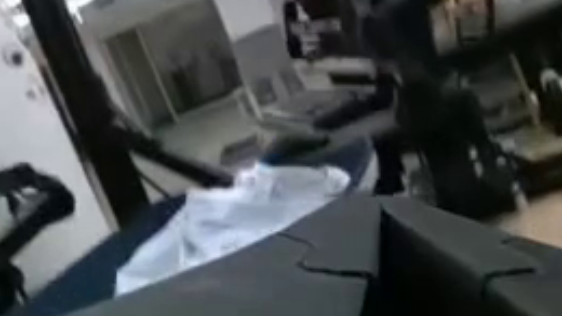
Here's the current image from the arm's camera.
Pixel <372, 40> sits 21.7 inches from the camera.
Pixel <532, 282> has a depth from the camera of 2.7 inches.
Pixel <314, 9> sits 24.6 inches from the camera.
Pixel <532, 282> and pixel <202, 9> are 212.9 inches apart.
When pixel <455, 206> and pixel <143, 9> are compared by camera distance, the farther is pixel <143, 9>.
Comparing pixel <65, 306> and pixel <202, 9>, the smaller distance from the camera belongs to pixel <65, 306>.
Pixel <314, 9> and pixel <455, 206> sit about 11.0 inches from each other.
